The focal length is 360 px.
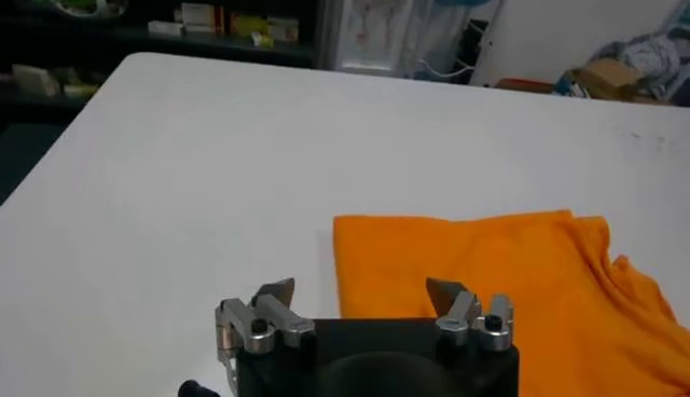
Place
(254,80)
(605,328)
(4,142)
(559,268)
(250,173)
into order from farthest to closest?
(4,142) > (254,80) > (250,173) > (559,268) > (605,328)

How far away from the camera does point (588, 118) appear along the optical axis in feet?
2.172

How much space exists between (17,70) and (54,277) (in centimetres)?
185.8

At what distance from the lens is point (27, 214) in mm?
288

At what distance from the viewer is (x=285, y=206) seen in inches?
13.58

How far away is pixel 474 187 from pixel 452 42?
73.11 inches

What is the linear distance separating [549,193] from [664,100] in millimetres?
2454

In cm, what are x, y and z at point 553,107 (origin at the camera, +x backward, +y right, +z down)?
(-67.2, 39.3, -18.0)

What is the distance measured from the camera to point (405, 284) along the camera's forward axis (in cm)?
29.2

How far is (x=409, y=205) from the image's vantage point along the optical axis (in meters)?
0.375

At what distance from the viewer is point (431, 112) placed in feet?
1.836

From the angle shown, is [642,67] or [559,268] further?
[642,67]

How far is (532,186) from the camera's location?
0.446m

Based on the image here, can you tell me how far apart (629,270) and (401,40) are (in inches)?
58.91

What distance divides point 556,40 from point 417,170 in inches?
88.55

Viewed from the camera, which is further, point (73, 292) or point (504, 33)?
point (504, 33)

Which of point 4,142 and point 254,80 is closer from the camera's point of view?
point 254,80

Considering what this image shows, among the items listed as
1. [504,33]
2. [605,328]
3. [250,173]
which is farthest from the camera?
[504,33]

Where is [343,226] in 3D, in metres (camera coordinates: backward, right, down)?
(-0.327, -0.005, 0.022)

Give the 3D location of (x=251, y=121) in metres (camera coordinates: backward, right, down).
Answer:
(-0.454, -0.124, -0.103)

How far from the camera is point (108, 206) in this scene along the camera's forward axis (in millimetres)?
309

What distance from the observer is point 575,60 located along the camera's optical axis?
7.261ft

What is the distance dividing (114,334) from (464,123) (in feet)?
1.669
